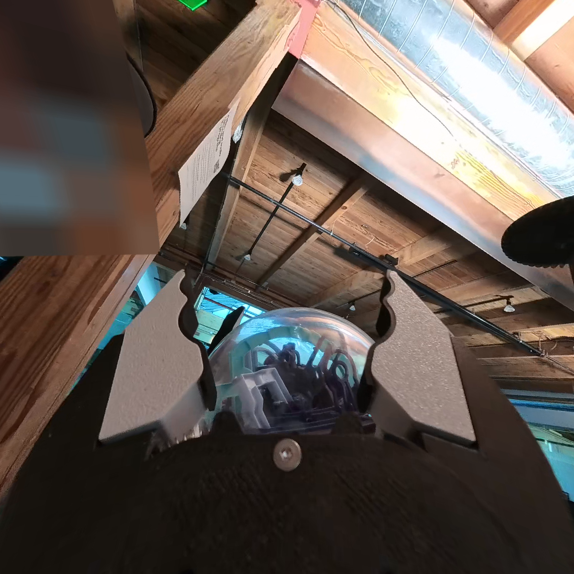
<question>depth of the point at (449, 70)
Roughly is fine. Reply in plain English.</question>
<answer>From the lens, the point at (449, 70) is about 119 centimeters away.</answer>
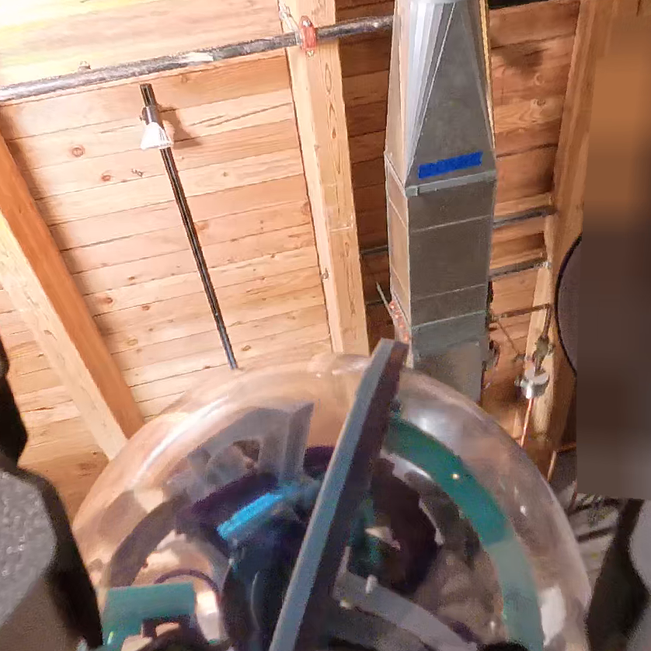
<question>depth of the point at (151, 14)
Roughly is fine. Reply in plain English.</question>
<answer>From the lens, the point at (151, 14) is about 226 centimeters away.</answer>
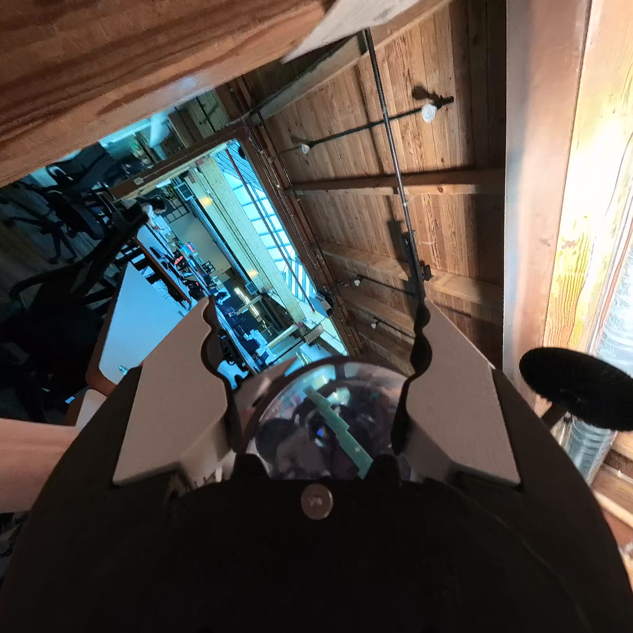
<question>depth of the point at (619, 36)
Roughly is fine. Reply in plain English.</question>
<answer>From the lens, the point at (619, 36) is about 107 centimeters away.</answer>
